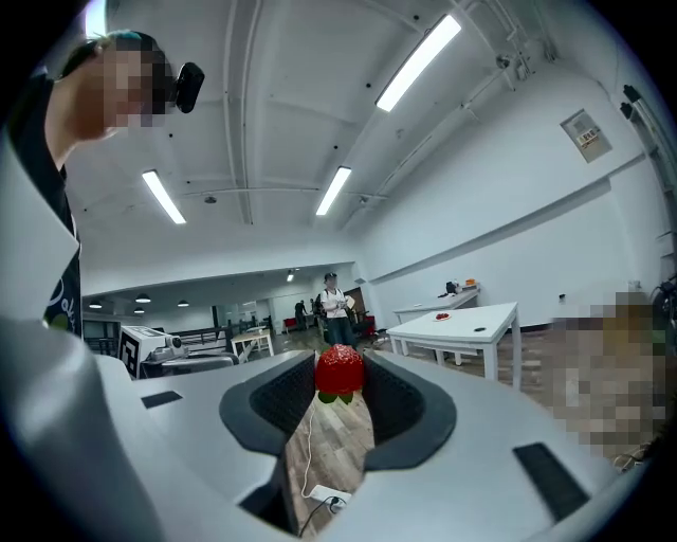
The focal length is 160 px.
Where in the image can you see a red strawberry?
(341, 374)

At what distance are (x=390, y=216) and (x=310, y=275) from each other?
4.069m

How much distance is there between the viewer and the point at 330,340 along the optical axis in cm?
246.0

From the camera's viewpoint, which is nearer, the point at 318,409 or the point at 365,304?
the point at 318,409

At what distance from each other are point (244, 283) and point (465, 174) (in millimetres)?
6839

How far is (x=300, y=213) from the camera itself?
151.12 inches

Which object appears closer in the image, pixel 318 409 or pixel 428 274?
pixel 318 409

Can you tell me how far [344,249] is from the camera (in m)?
4.527

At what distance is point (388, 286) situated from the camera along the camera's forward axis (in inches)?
154.24

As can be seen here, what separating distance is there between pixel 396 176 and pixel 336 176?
4.486 feet

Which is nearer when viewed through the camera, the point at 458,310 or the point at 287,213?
the point at 458,310

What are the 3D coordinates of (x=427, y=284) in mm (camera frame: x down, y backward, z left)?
(261, -2887, -1732)

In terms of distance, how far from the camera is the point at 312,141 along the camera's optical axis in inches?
80.72

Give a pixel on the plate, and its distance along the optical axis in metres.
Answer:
(442,319), 1.061 metres

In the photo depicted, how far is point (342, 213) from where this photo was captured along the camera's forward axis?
4.146 metres

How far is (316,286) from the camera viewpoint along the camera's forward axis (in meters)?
6.270

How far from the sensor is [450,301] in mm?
1818

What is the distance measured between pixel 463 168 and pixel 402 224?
156.0cm

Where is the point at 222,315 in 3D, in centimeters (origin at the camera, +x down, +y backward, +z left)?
(167.5, -505.6, 433.1)
